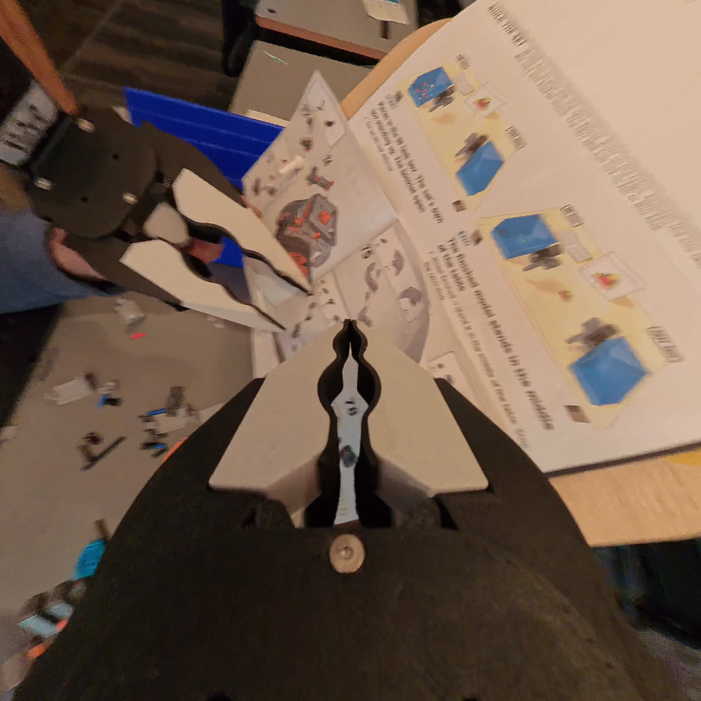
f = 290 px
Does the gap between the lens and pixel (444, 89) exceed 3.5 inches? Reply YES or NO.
YES
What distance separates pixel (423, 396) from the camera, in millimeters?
about 88 millimeters
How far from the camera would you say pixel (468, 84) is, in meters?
about 0.189 meters
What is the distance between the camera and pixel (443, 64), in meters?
about 0.200 meters
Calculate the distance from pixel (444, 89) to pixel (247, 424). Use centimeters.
about 24.5 centimeters
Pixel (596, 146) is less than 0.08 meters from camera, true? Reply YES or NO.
NO
